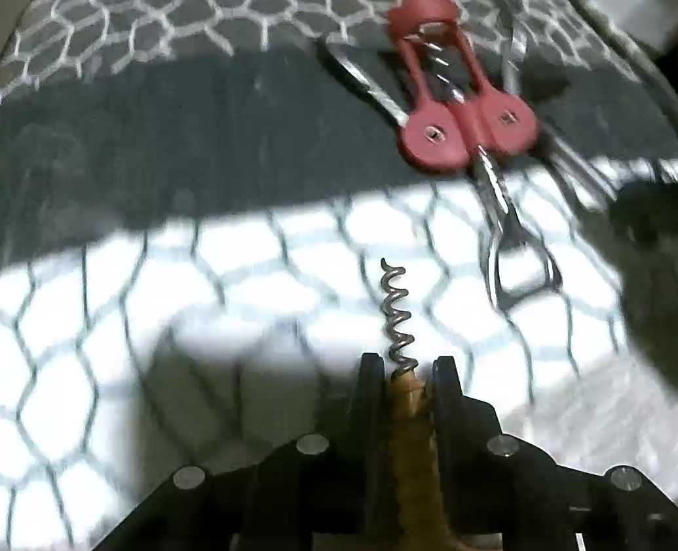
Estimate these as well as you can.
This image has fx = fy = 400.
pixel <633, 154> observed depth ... 21.1 centimetres
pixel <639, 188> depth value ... 14.7 centimetres
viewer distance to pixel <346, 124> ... 16.7 centimetres
